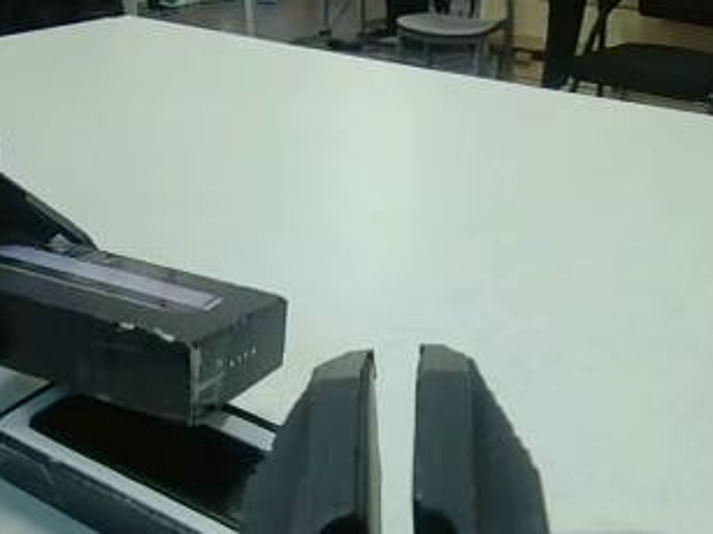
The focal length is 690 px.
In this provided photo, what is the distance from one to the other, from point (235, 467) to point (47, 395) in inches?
2.87

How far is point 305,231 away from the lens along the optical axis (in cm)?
39.4

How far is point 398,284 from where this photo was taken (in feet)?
1.108

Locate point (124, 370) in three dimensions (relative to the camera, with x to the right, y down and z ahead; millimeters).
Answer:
(-67, 30, 201)

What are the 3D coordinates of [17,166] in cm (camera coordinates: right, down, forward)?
(-22.3, -6.4, 48.5)

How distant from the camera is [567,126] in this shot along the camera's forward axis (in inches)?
22.44

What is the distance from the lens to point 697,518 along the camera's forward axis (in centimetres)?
20.1

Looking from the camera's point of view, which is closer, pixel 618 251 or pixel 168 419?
pixel 168 419

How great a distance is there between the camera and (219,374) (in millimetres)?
202

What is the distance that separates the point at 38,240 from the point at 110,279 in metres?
0.051

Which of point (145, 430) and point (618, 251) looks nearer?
point (145, 430)

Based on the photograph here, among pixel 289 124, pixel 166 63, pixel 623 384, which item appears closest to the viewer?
pixel 623 384

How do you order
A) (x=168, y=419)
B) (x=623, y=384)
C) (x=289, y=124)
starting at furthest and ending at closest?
(x=289, y=124) → (x=623, y=384) → (x=168, y=419)

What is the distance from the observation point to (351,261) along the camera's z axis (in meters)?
0.360

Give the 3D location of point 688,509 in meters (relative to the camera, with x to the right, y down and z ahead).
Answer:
(0.106, 0.076, 0.204)

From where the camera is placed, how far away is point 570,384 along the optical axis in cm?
26.4

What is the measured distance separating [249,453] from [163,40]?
73.3cm

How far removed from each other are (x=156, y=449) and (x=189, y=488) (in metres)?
0.021

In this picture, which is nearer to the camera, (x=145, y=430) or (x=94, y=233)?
(x=145, y=430)

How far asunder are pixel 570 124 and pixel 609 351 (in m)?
0.333

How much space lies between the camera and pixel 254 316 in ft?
0.699

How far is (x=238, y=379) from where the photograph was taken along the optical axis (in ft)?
0.689

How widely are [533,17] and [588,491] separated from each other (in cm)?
305.3
